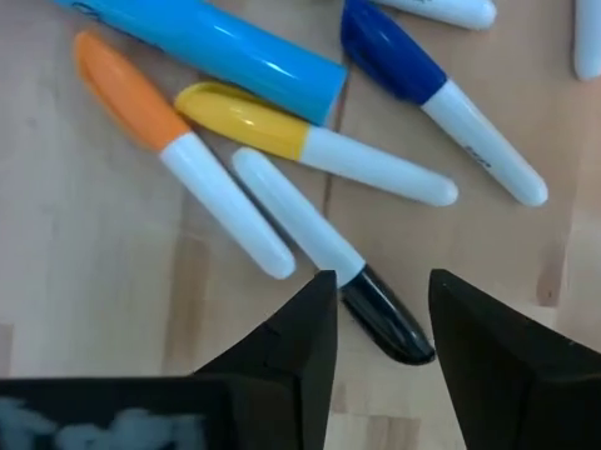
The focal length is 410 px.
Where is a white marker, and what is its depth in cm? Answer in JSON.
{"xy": [597, 26], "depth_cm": 13.4}
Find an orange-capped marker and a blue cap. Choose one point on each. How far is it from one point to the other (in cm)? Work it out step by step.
Orange-capped marker: at (133, 100), depth: about 11.1 cm
Blue cap: at (383, 50), depth: about 12.2 cm
Offset in the image plane: about 7.2 cm
Depth offset = 12.2 - 11.1 = 1.1 cm
Total distance = sqrt(offset in the image plane^2 + depth offset^2) = sqrt(7.2^2 + 1.1^2) = 7.3 cm
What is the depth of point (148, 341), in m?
0.125
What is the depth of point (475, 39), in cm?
13.4
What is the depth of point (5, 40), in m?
0.114
